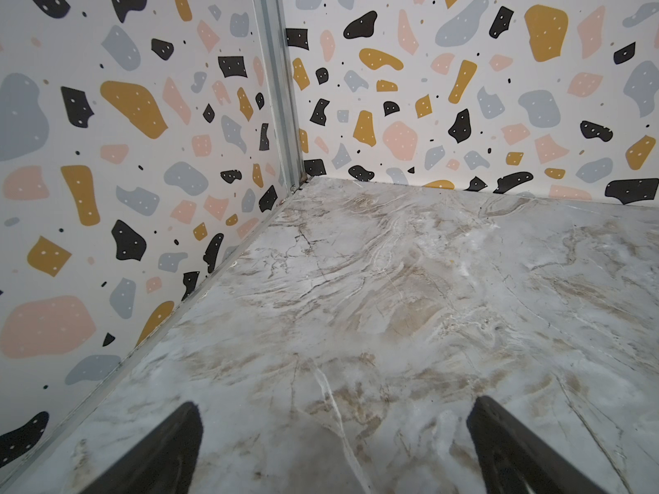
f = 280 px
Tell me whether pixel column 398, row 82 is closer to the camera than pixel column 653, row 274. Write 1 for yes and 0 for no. 0
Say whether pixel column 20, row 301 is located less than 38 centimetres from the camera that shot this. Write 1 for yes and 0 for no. 1
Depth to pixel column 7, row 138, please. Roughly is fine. Seen from the camera, pixel column 7, row 138 lies at a depth of 21 centimetres.
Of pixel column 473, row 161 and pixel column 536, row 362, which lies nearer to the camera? Of pixel column 473, row 161 and pixel column 536, row 362, the one in front from the camera's view is pixel column 536, row 362.
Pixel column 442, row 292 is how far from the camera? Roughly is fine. The depth of pixel column 442, row 292 is 27 centimetres.
